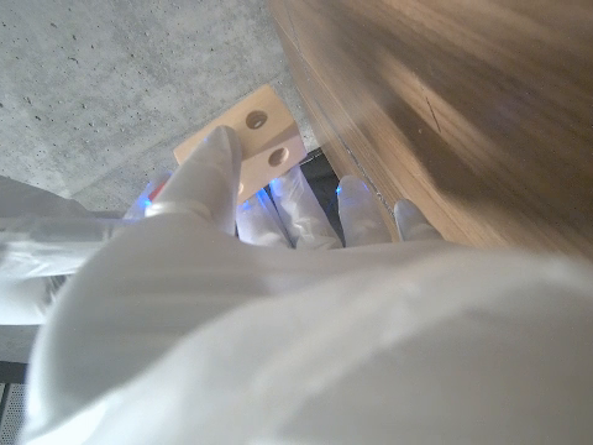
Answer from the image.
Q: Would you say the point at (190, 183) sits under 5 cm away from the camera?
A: Nope.
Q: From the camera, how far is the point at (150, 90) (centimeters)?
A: Approximately 67.5 cm.
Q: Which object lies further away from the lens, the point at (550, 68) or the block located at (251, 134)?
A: It would be the block located at (251, 134).
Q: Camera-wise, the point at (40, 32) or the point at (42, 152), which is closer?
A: The point at (40, 32), I think.
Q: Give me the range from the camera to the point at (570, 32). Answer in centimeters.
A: Its depth is about 7.4 cm.
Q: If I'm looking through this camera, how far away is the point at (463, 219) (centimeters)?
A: 17.8 cm, roughly.
